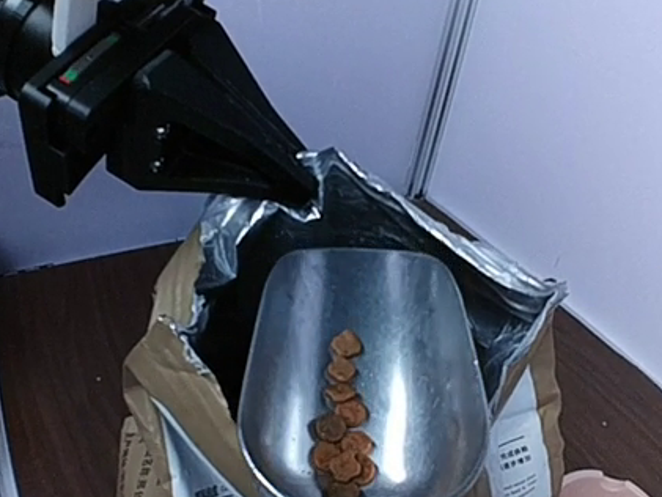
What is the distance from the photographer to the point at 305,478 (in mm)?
105

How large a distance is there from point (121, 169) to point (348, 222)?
3.74 inches

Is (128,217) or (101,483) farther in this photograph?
(128,217)

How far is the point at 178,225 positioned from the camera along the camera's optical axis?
0.740 metres

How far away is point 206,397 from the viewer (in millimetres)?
155

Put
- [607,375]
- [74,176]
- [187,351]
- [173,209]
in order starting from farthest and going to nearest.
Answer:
[173,209] → [607,375] → [74,176] → [187,351]

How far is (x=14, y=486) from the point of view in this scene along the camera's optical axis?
362mm

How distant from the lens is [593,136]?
667 mm

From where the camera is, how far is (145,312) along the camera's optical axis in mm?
576

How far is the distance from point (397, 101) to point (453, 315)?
2.534ft

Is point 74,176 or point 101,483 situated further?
point 101,483

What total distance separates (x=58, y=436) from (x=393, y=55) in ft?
2.294

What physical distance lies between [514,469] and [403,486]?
0.394 ft

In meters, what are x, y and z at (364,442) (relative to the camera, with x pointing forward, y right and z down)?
(0.113, 0.007, 0.043)

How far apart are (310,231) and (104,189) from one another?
0.525 meters

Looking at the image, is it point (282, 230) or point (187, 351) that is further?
point (282, 230)

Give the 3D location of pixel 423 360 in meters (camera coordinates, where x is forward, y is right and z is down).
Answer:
(0.129, 0.023, 0.028)

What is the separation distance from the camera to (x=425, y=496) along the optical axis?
0.338 feet

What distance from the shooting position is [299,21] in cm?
68.0

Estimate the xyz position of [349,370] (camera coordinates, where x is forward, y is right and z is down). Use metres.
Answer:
(0.126, 0.004, 0.029)

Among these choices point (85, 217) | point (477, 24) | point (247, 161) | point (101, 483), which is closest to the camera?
point (247, 161)

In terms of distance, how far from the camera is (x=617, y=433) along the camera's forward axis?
52.1 centimetres

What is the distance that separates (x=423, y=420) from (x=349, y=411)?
0.68 inches
